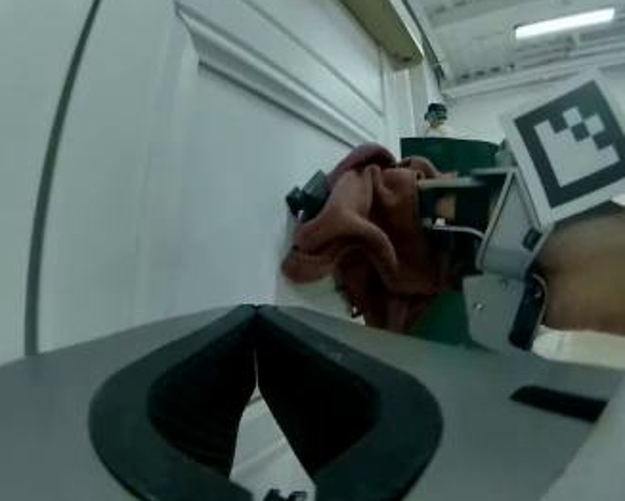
Which has more distance from the camera: the surface at (318, 186) or the surface at (35, 44)?
the surface at (318, 186)
For this image, determine the depth of the surface at (367, 77). No need to be exact.
roughly 27 cm
What is the true 3D distance from the surface at (172, 368) to the surface at (367, 77)? No need to be exact.
roughly 30 cm
